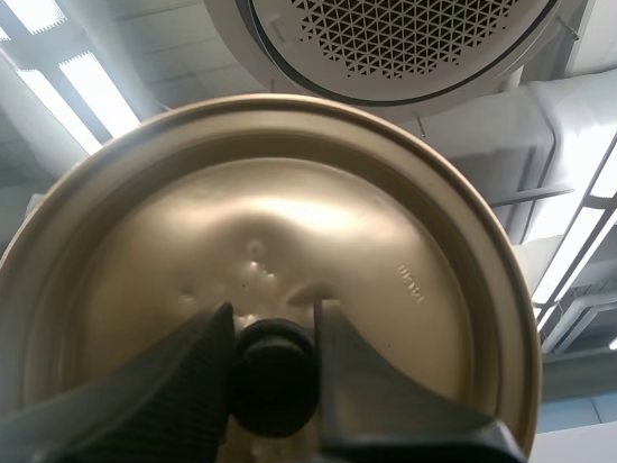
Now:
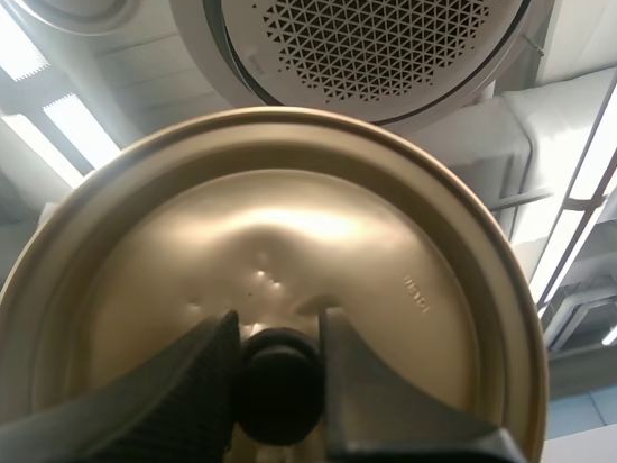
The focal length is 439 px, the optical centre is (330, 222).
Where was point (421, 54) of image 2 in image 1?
[449, 31]
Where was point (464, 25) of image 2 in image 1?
[498, 2]
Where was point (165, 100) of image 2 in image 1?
[183, 70]
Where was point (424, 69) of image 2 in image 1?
[451, 47]
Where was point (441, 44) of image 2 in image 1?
[471, 21]
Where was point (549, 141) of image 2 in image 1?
[574, 135]
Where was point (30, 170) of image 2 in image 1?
[46, 132]
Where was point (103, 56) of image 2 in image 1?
[124, 20]
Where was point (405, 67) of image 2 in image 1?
[432, 45]
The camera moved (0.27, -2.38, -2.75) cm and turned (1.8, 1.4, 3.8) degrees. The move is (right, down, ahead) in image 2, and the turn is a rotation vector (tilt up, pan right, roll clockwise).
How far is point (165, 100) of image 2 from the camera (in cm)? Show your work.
Same point in image 1: (183, 70)
Lens distortion: small
Corrected for the turn = (183, 70) rotated by (-1.8, -1.4, -3.8) degrees = (163, 94)
Disparity in y = 94 − 100 = -6 px, too small to triangulate
Estimated depth ≈ 218.5 cm
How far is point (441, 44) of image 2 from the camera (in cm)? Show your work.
Same point in image 1: (471, 21)
Lens distortion: small
Corrected for the turn = (471, 21) rotated by (-1.8, -1.4, -3.8) degrees = (445, 30)
Disparity in y = 30 − 44 = -14 px
Pixels from centre = 30 − 222 = -192 px
Depth = (focal length × move down − pixels from centre × move ahead) / disparity = (439 × (-2.38) − (-192) × (-2.75)) / (-14) = (-1044.82 − 528) / (-14) = -1572.82 / (-14) = 112.3 cm
